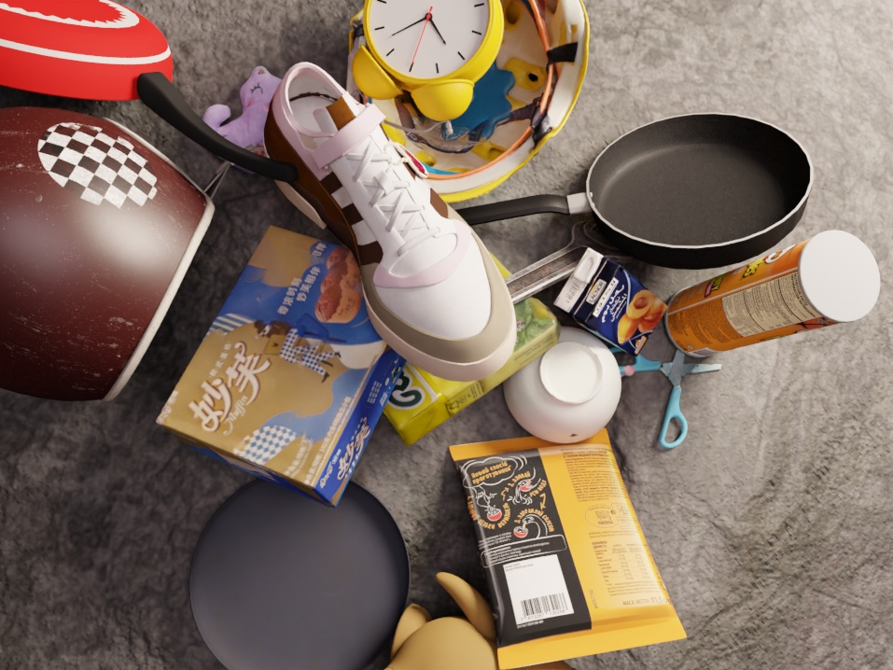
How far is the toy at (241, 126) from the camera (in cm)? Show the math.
Edge pixels: (276, 76), (228, 140)
True size across the view ≈ 7.6 cm
Size in pixels = sqrt((276 - 228)^2 + (140 - 76)^2) = 80 px
Focal length ≈ 860 px
Distance from the camera = focal length * true size / size in pixels = 860 * 7.6 / 80 = 81.7 cm
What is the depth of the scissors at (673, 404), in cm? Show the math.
Edge pixels: (619, 366), (721, 366)
True size across the view ≈ 10.4 cm
Size in pixels = 721 - 619 = 102 px
Distance from the camera = focal length * true size / size in pixels = 860 * 10.4 / 102 = 87.7 cm
